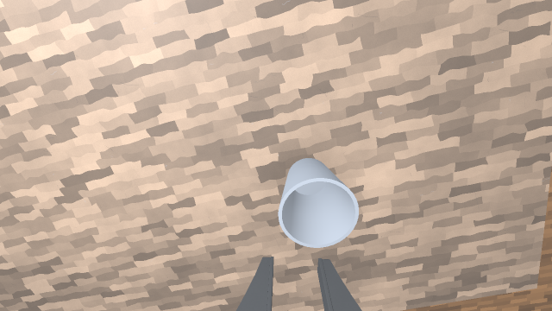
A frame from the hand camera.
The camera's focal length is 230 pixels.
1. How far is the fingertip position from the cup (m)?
0.13 m
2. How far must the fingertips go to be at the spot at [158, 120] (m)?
0.21 m
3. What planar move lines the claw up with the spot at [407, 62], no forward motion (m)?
right 0.11 m, up 0.11 m
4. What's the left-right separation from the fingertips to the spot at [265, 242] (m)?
left 0.03 m
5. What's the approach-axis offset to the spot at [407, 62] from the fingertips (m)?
0.15 m
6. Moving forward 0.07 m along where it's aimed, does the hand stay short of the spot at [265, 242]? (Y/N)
Y
